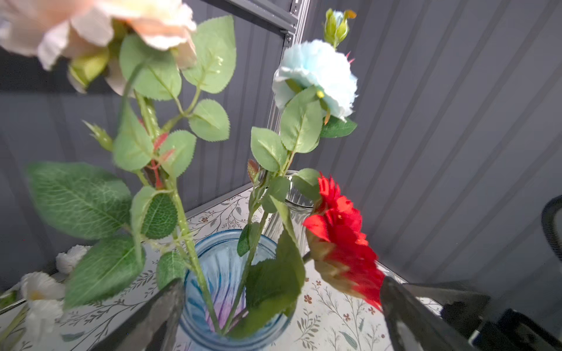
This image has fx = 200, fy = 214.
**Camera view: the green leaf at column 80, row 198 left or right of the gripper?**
left

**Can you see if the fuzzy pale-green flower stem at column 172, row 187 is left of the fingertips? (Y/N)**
Y.

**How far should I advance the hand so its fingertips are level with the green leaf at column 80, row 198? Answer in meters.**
0.03

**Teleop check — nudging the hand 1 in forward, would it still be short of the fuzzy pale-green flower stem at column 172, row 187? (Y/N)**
Y.

